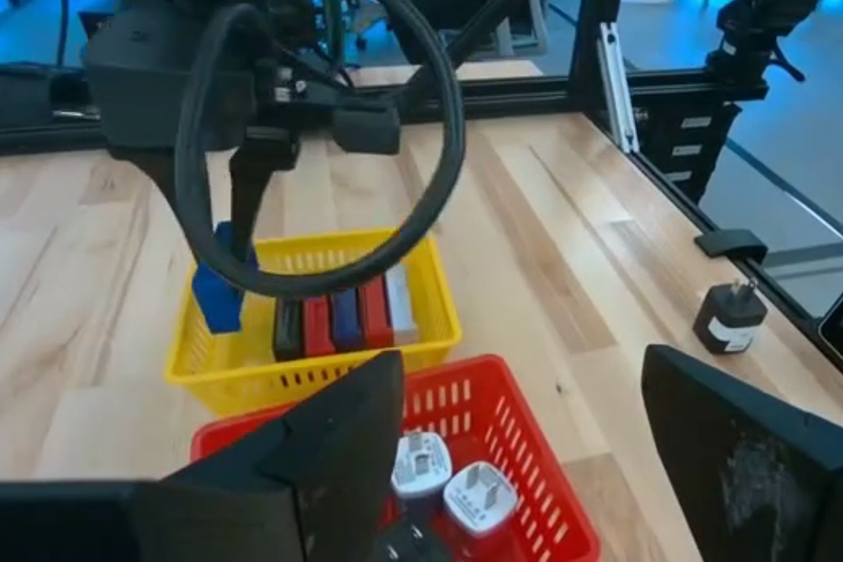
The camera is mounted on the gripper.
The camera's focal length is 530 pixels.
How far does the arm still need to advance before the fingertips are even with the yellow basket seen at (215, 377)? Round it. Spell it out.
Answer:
Thirteen centimetres.
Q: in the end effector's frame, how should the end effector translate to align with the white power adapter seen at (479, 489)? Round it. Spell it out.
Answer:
Left by one centimetre; down by twelve centimetres.
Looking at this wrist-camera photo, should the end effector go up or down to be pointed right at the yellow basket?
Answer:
Down.
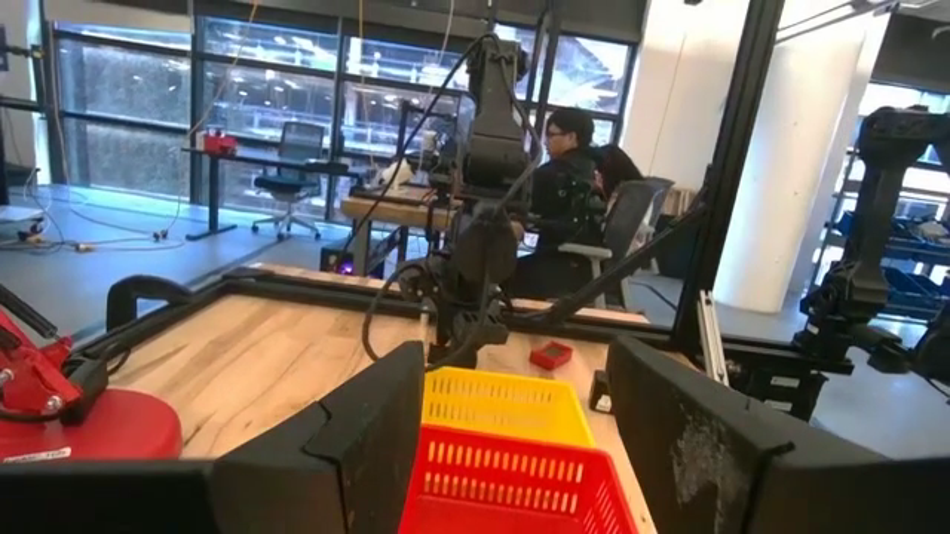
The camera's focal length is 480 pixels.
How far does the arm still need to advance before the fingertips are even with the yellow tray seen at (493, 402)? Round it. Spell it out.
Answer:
Thirty centimetres.
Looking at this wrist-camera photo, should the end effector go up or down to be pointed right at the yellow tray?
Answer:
Down.
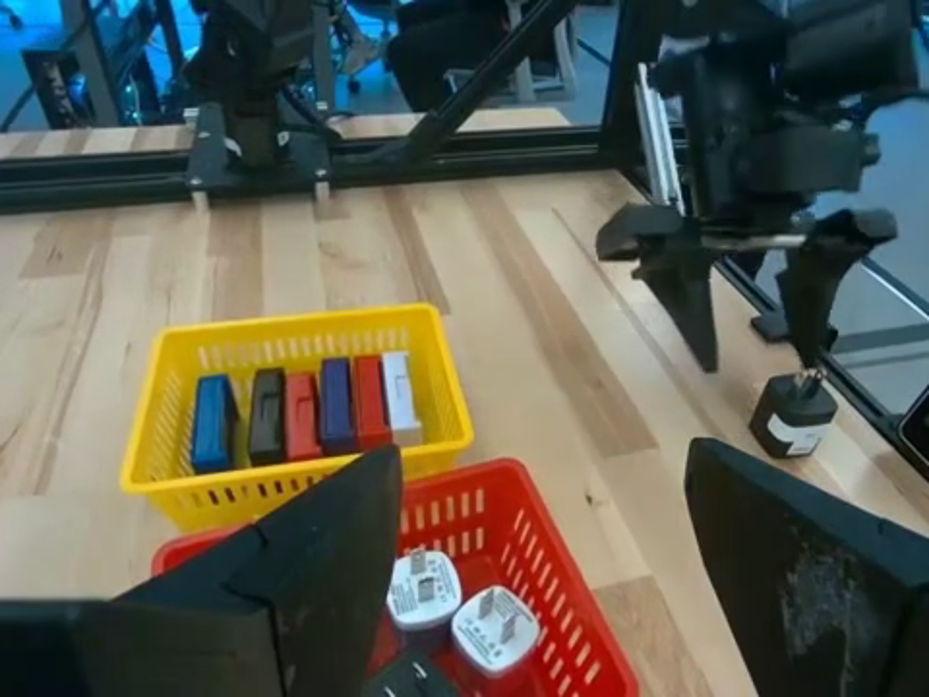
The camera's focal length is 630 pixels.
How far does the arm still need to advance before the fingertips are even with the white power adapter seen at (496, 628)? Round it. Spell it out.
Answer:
Ten centimetres.
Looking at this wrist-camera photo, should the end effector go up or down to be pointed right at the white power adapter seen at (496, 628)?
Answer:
Down.
